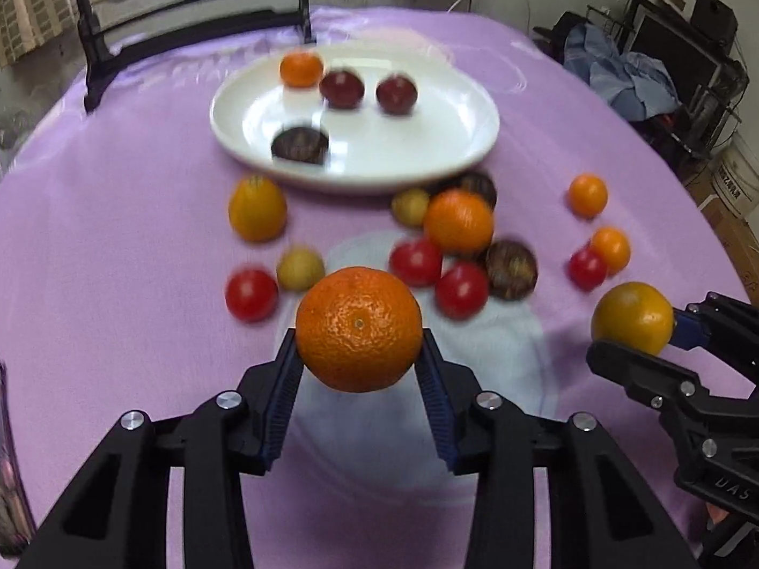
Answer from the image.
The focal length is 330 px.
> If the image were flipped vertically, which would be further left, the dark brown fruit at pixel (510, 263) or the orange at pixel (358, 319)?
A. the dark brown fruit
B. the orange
B
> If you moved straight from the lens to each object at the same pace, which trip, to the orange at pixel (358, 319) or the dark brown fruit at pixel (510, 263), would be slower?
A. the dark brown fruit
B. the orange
A
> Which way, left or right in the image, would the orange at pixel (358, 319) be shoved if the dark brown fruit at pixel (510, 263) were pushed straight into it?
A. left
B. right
A
